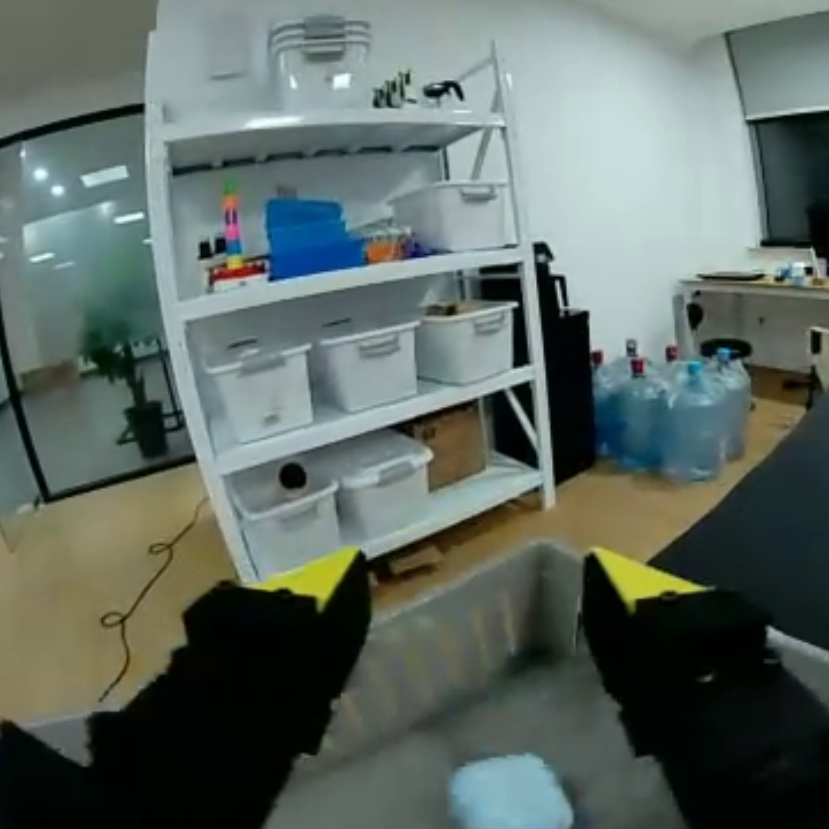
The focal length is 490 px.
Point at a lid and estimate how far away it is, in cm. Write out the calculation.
Position in the image: (355, 464)
Endpoints: (326, 474), (425, 444)
Size in pixels = sqrt((425 - 326)^2 + (474 - 444)^2) = 103 px
Real size: about 33.7 cm
Depth = focal length * real size / size in pixels = 490 * 33.7 / 103 = 160.3 cm
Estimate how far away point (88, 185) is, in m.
2.009
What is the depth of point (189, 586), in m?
1.453
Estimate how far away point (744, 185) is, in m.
2.795
